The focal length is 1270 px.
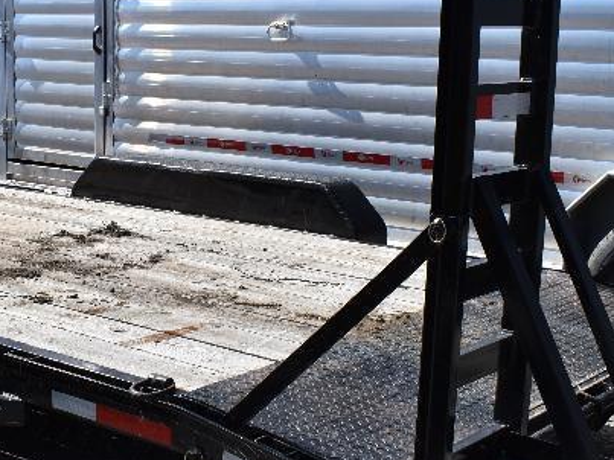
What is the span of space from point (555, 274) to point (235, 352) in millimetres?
1913

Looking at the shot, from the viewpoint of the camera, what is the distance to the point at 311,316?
16.0ft

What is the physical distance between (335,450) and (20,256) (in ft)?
8.53

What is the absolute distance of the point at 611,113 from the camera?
682cm

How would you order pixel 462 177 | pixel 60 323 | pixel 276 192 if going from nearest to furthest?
pixel 462 177, pixel 60 323, pixel 276 192

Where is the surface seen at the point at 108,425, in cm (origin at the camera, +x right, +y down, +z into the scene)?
(-60, 60, 384)

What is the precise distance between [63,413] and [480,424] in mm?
1290

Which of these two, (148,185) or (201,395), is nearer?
(201,395)

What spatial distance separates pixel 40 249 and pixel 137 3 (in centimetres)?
338

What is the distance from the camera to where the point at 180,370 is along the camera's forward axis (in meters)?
4.04

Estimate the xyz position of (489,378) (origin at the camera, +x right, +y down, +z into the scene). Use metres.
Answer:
(0.64, 0.52, 4.59)

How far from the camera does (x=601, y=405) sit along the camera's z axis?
4140 millimetres

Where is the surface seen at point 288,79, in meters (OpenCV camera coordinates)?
(-0.12, -0.95, 8.06)

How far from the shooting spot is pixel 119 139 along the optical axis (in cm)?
910

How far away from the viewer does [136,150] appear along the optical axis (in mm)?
9001

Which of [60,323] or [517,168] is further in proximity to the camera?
[60,323]

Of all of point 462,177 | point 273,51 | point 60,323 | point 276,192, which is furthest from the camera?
point 273,51

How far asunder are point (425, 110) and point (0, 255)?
279 centimetres

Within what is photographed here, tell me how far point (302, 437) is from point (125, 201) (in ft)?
13.2

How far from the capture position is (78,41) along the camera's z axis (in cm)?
942

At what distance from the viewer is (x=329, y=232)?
6616 mm

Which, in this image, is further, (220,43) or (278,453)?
(220,43)

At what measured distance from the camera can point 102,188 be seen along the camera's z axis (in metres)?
7.59
